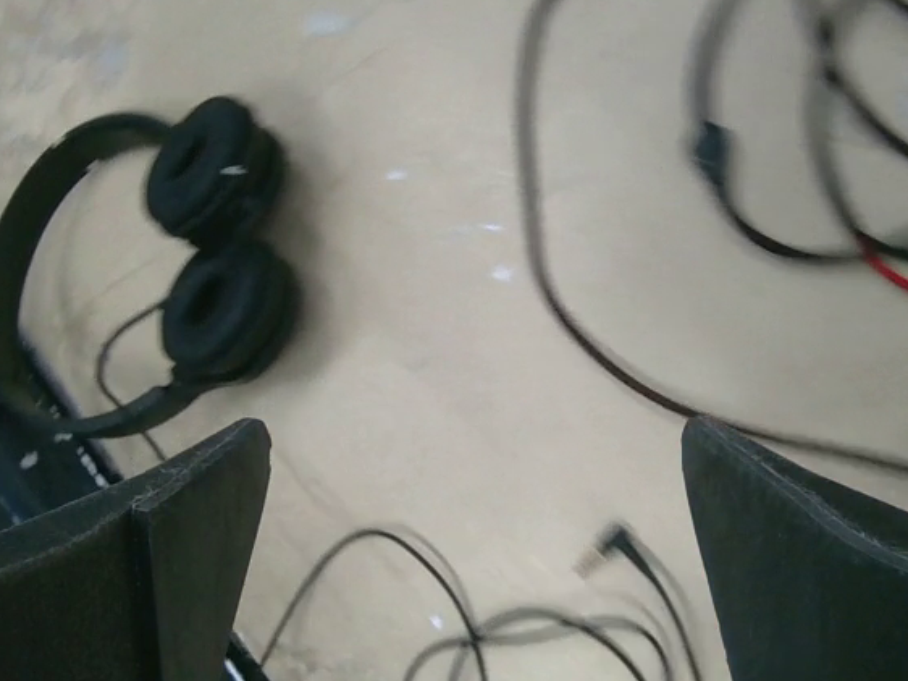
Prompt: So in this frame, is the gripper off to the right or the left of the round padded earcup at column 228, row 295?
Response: Right

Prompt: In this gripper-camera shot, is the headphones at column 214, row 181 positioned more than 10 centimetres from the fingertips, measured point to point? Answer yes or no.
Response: Yes

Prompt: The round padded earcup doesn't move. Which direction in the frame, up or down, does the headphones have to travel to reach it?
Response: Down

